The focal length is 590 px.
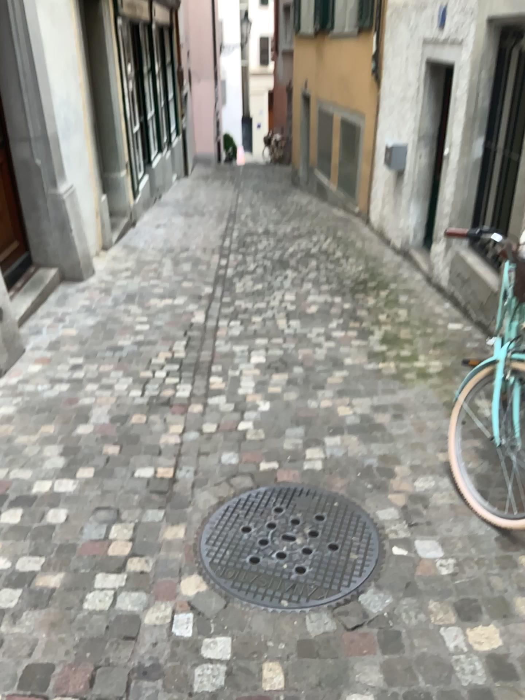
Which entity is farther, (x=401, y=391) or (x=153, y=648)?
(x=401, y=391)

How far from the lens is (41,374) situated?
3.63m

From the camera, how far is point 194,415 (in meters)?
3.18

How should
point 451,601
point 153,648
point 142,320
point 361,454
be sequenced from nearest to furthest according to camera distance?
point 153,648 → point 451,601 → point 361,454 → point 142,320

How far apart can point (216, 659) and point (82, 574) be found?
0.62m

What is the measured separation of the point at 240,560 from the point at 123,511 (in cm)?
57

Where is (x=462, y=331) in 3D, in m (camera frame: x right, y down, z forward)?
(1.45, -0.08, 4.25)

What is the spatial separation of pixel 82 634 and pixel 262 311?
3.22m

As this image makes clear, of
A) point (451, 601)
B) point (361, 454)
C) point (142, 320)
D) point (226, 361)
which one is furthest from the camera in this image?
point (142, 320)

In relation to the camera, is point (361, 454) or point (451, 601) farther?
point (361, 454)

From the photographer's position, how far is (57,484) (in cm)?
260

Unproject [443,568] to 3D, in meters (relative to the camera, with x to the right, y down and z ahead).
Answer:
(0.64, 0.80, 2.09)

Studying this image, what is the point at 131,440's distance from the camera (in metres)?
2.94

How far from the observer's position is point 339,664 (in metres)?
1.73

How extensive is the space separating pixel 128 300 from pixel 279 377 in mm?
1915

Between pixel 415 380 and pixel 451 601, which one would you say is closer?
pixel 451 601

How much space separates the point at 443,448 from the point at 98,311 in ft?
9.95

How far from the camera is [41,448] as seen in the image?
286cm

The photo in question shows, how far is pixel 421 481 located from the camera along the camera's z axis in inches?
102

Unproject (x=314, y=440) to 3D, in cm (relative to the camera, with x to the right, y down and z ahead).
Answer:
(27, 49, 296)

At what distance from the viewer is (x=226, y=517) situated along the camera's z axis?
2412 mm

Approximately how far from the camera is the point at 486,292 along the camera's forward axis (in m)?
4.36

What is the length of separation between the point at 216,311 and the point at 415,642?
3.30m
